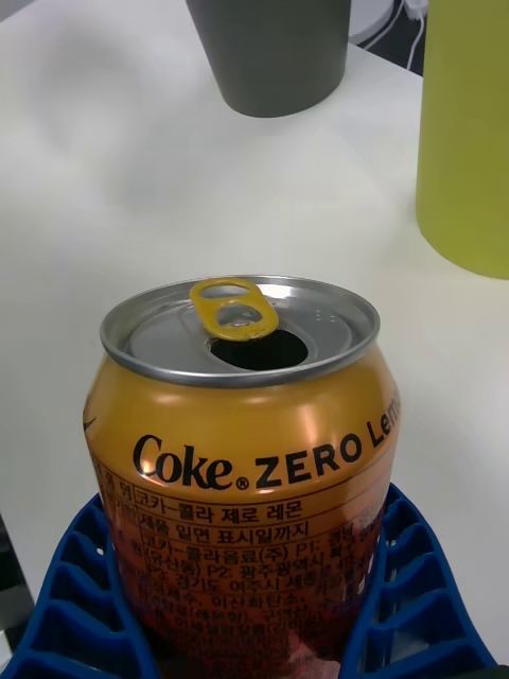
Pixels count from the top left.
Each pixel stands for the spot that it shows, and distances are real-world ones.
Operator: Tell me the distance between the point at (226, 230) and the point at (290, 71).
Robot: Just about 18.6 centimeters.
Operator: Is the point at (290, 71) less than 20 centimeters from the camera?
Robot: No.
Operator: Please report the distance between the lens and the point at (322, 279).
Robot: About 39.6 centimeters.
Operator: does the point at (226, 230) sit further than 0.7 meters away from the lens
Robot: No.
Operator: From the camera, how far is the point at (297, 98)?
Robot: The depth is 48.2 centimeters.
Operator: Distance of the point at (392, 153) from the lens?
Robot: Approximately 44.9 centimeters.
